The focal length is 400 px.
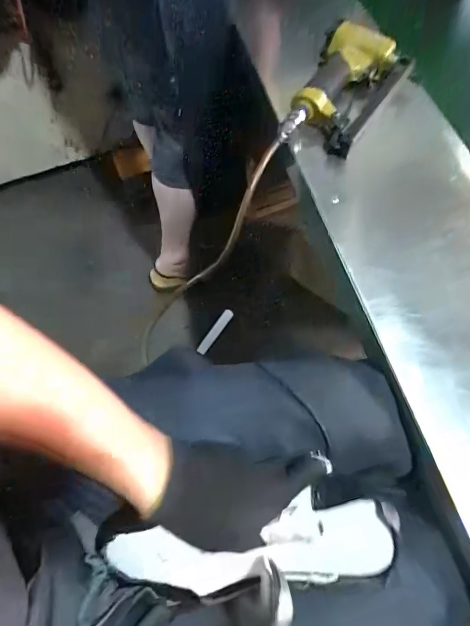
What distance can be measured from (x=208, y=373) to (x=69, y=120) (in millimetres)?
1044

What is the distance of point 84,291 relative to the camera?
123.2cm

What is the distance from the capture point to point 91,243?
113.0cm

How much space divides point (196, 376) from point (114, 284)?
0.885m

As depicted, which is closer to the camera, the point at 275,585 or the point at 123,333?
the point at 275,585

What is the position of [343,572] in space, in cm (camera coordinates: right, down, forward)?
(8.7, 20.7, 31.8)

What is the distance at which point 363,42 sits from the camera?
1.791 feet

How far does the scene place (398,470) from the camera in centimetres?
37.2

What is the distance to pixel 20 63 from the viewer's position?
0.996m

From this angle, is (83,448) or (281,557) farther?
(281,557)

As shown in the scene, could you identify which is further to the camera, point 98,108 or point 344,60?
point 98,108

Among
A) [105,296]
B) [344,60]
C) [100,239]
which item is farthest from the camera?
[105,296]

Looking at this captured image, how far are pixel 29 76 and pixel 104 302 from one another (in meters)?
0.633

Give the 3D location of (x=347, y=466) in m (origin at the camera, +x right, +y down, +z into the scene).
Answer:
(0.106, 0.145, 0.375)

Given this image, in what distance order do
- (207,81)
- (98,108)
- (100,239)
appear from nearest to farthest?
(207,81)
(98,108)
(100,239)

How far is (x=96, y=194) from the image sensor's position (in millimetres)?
1040

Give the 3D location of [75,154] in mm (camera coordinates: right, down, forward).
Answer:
(-504, -503, 1263)

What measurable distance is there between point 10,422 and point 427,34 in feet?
2.164

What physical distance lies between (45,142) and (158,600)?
51.79 inches

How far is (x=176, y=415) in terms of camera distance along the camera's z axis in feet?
1.286

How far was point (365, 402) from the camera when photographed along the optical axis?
0.391 meters

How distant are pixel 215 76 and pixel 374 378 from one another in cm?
56.2

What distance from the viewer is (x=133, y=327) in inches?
50.80
